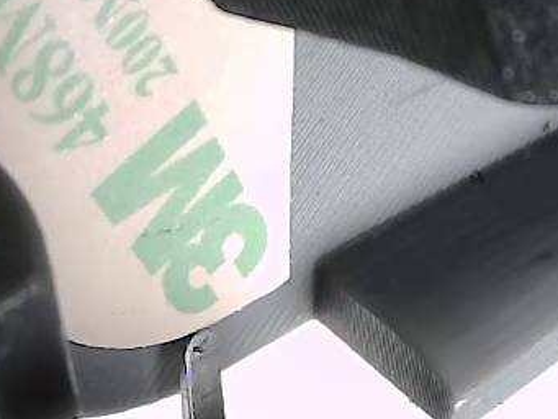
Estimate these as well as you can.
(1) Distance of the spot at 465,247 from the lens? [inches]
Solution: 4.8 in
(2) Determine whether the spot at 321,257 is positioned farther from the camera than the spot at 193,128.
Solution: Yes
(3) Which is closest to the camera between the spot at 58,352 and the spot at 508,290?
Solution: The spot at 58,352
